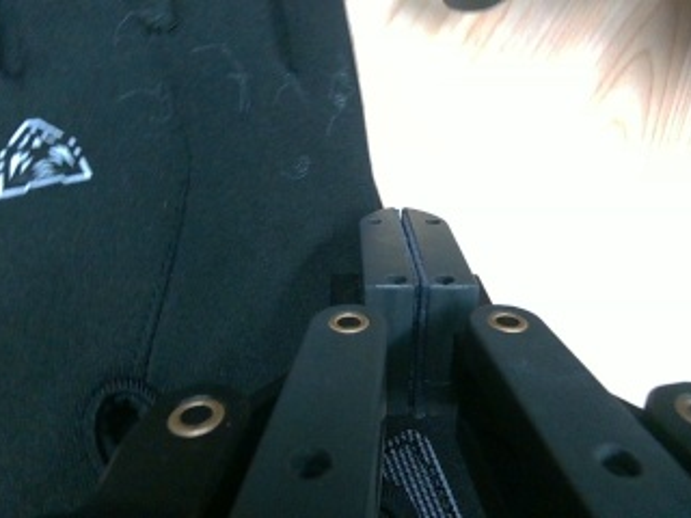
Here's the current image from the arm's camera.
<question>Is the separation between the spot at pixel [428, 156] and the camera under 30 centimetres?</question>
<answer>Yes</answer>
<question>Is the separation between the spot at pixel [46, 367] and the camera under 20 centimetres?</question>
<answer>Yes</answer>
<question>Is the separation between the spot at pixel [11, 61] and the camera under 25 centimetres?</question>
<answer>Yes</answer>
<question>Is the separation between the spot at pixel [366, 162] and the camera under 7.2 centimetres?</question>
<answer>No</answer>
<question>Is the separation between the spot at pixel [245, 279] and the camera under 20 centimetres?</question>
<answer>Yes</answer>
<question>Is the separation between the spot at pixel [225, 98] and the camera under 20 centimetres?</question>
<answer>Yes</answer>
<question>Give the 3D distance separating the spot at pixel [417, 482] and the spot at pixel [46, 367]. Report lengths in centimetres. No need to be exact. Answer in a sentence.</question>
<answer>The spot at pixel [417, 482] and the spot at pixel [46, 367] sit about 8 centimetres from each other.</answer>
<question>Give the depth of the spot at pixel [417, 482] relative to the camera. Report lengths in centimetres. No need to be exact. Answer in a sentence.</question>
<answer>The estimated depth of the spot at pixel [417, 482] from the camera is 9 centimetres.</answer>
